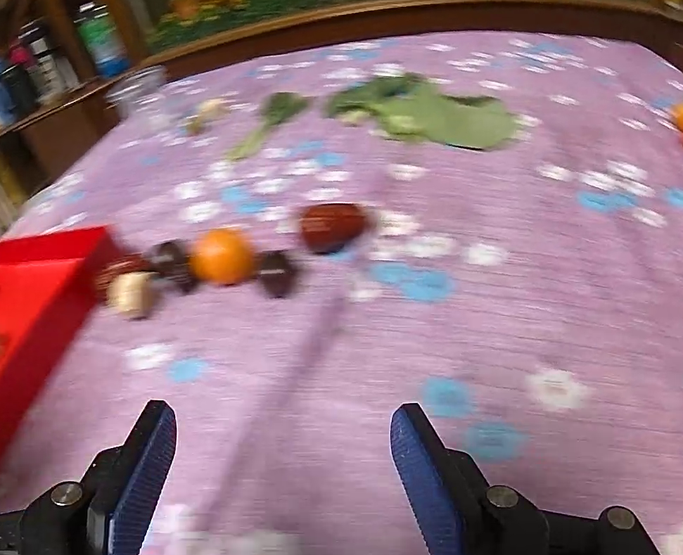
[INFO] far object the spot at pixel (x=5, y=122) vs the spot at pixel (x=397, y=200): the spot at pixel (x=5, y=122)
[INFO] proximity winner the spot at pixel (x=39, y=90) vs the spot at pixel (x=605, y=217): the spot at pixel (x=605, y=217)
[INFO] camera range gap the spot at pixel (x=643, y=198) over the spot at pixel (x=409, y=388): 6 cm
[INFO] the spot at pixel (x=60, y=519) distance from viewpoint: 6 cm
